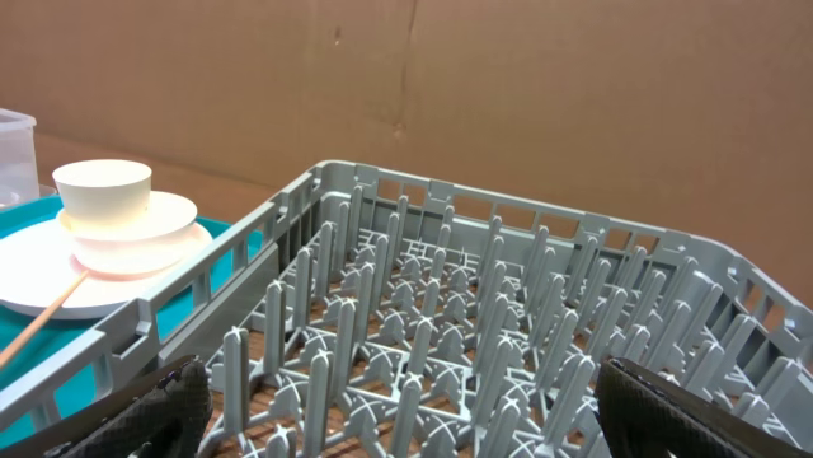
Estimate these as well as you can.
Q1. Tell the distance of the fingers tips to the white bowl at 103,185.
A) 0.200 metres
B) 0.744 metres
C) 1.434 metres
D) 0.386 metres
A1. D

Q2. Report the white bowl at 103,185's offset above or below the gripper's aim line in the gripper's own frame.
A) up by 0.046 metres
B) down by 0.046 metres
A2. B

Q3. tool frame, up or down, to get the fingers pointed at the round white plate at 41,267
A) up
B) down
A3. B

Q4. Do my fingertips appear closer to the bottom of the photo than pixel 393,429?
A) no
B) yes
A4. A

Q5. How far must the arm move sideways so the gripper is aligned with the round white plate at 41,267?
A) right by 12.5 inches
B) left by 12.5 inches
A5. B

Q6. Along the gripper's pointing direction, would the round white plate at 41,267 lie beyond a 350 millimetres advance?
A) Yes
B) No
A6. B

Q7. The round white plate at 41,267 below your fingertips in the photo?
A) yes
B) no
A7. B

